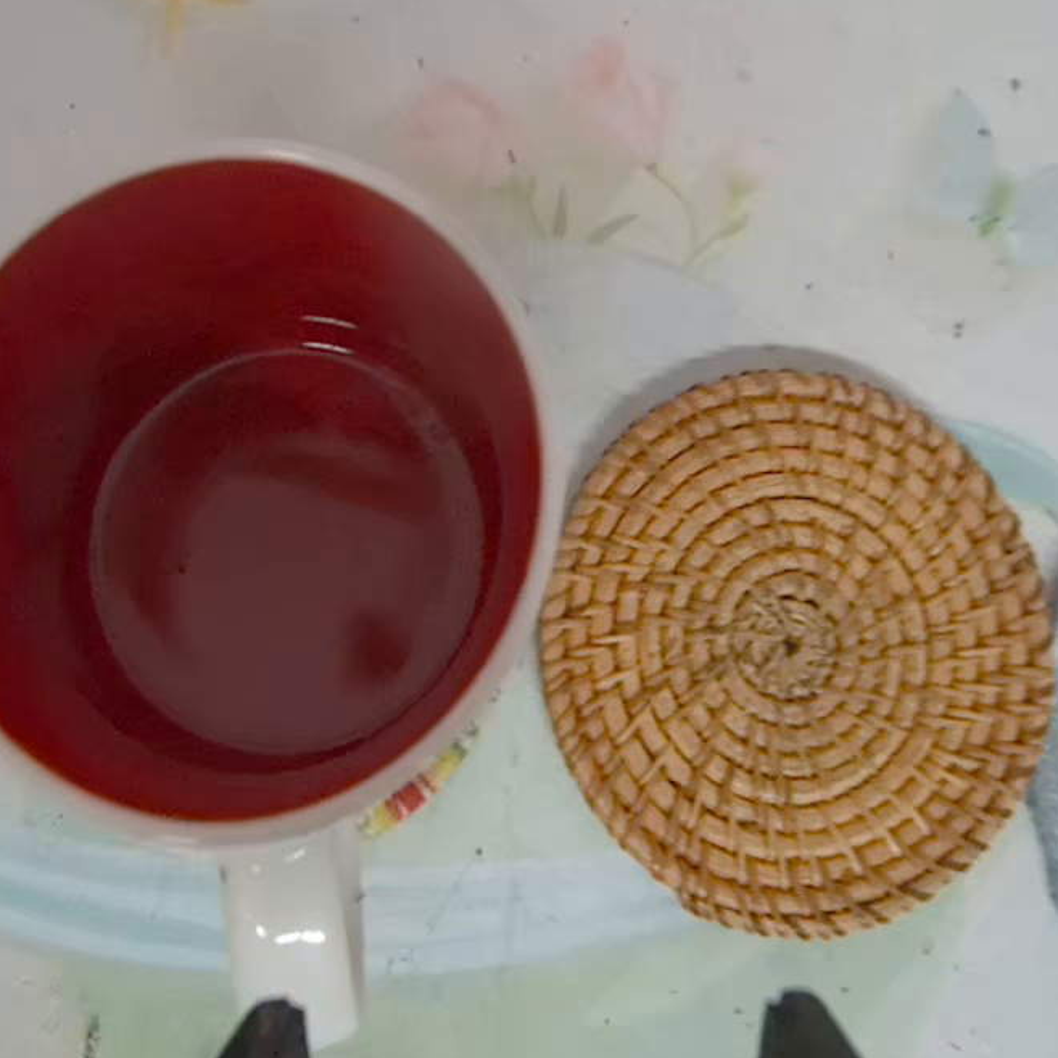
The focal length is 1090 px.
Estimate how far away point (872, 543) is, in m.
0.232
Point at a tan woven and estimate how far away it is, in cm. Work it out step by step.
Pixel: (797, 615)
Edges: (584, 791), (1008, 509)
Size in pixels = sqrt((1008 - 584)^2 + (791 - 509)^2) = 509 px
Physical size: about 10.6 cm
Distance = focal length * physical size / size in pixels = 1090 * 10.6 / 509 = 22.7 cm
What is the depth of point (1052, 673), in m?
0.228
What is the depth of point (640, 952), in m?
0.216
